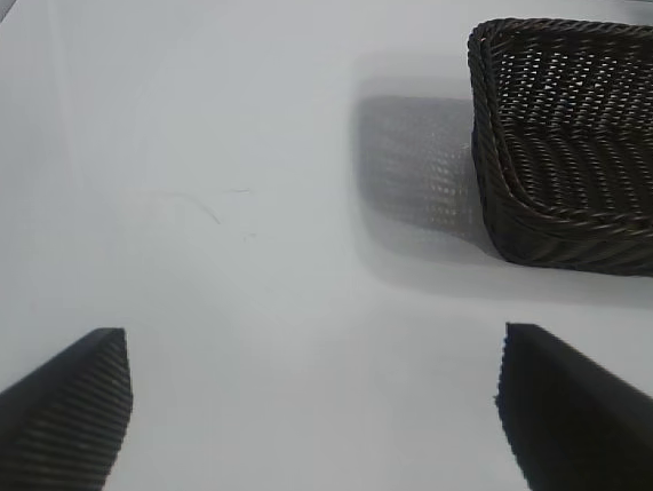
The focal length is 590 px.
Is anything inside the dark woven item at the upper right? No, the part of it that is in view is empty.
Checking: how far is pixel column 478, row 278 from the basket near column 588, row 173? 14.0 cm
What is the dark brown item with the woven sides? It is a wicker-style basket.
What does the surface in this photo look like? It is a smooth, pale grey or white surface with a slight shine and a few faint marks.
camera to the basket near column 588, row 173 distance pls 47.8 cm
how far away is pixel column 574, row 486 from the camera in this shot 9.8 cm
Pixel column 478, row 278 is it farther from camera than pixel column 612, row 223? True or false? true
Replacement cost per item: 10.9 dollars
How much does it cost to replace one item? Replacing one item costs 10.9 dollars.
